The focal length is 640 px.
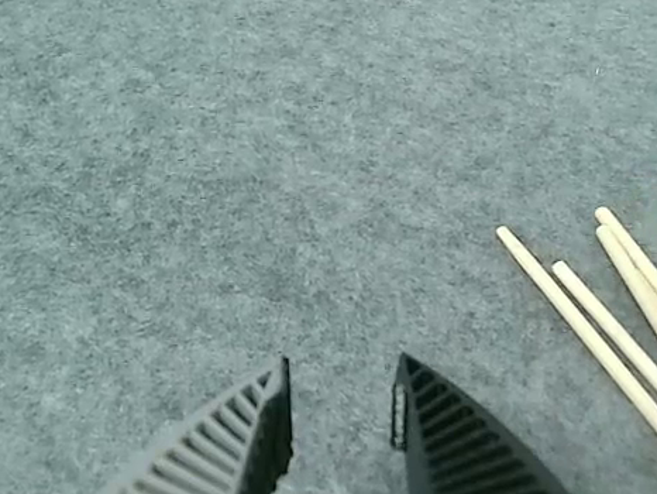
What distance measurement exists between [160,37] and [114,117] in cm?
4.4

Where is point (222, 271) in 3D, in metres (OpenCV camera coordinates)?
(-0.033, 0.008, 0.202)

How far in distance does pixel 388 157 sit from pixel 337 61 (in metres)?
0.05

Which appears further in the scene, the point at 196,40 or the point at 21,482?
the point at 196,40

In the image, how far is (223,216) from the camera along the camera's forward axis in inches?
8.35

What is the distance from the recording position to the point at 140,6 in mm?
265

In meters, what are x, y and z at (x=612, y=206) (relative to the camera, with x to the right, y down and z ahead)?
(0.097, -0.014, 0.218)

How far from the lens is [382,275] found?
0.667 feet

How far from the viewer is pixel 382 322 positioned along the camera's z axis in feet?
0.64

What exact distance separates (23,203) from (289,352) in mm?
101

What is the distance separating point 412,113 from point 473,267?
0.215ft

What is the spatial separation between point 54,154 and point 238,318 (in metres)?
0.09

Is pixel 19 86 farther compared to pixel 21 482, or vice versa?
pixel 19 86

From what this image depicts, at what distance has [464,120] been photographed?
9.31 inches

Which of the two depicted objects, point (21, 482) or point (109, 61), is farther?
point (109, 61)

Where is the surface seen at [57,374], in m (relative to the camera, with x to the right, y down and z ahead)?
(-0.076, 0.036, 0.183)

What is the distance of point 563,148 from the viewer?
0.23 m

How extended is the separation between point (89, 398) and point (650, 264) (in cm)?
17.1

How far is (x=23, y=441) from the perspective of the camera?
0.17 meters

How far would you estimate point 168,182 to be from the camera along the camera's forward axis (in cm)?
21.8

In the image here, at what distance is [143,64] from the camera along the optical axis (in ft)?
0.81
